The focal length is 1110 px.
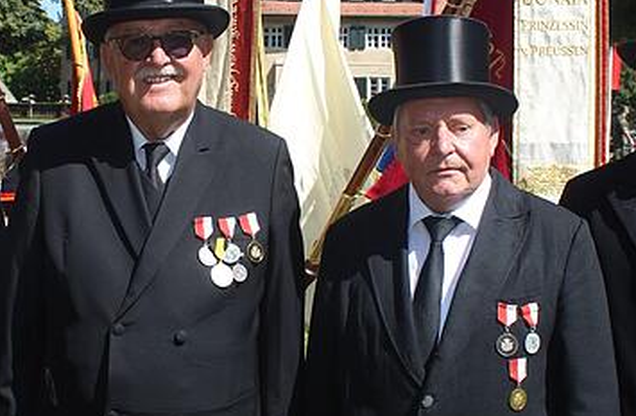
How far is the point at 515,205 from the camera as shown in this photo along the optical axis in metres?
3.09

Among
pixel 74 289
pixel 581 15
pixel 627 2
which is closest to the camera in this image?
pixel 74 289

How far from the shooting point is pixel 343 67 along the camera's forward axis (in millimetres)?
6668

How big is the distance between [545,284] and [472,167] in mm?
363

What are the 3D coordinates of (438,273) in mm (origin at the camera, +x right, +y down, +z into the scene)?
(319, 174, 3007)

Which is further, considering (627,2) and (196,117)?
(627,2)

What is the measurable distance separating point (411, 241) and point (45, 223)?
1.02m

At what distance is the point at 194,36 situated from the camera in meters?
3.11

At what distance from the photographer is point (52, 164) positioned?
3132 millimetres

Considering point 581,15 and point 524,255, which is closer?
point 524,255

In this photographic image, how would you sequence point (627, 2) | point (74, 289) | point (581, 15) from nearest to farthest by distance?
1. point (74, 289)
2. point (581, 15)
3. point (627, 2)

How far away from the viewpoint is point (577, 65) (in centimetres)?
486

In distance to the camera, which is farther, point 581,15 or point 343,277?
point 581,15

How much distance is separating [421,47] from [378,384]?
0.91 m

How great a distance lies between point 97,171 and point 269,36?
57363 millimetres

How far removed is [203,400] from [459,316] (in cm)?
72

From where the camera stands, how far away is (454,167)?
297cm

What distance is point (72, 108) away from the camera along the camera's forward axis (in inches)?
306

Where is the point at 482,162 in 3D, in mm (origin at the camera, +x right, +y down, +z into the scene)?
(442, -124, 3034)

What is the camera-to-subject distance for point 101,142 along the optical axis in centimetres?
316

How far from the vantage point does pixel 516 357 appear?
2973mm

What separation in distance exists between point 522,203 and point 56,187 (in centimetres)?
130

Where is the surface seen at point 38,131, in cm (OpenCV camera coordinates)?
(-81, -22, 318)
